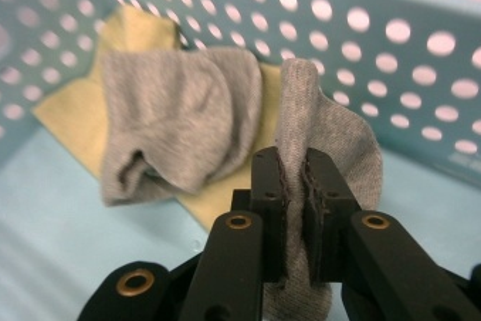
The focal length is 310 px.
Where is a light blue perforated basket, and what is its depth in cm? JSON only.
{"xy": [439, 61], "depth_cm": 11.1}
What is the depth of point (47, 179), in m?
0.180
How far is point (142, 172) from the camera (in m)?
0.137
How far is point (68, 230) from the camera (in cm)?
16.3
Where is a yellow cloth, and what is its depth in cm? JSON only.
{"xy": [71, 112], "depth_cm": 18.8}
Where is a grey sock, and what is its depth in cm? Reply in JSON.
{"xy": [183, 95], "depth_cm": 15.9}
